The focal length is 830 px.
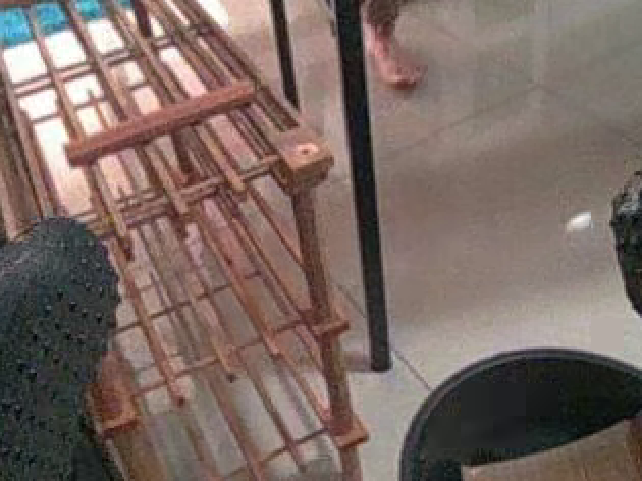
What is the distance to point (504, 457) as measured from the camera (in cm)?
78.3

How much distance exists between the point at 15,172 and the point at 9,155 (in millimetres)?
23

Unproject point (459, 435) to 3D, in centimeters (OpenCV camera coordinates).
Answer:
(12.1, 17.3, 75.0)

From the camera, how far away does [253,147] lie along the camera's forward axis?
68.9 centimetres

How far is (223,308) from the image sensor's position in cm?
109.6

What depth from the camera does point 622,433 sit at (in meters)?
0.700

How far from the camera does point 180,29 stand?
0.813 meters

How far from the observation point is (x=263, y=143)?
68.2 cm

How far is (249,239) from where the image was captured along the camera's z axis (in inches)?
36.05

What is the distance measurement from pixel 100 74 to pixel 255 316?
27.6 cm

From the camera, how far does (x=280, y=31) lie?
51.18 inches

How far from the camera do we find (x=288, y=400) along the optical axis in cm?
99.9

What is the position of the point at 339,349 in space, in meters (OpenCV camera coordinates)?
(0.015, 0.101, 0.774)

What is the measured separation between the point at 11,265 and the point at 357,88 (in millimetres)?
720

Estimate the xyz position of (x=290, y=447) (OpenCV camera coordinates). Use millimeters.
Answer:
(-33, 212, 864)
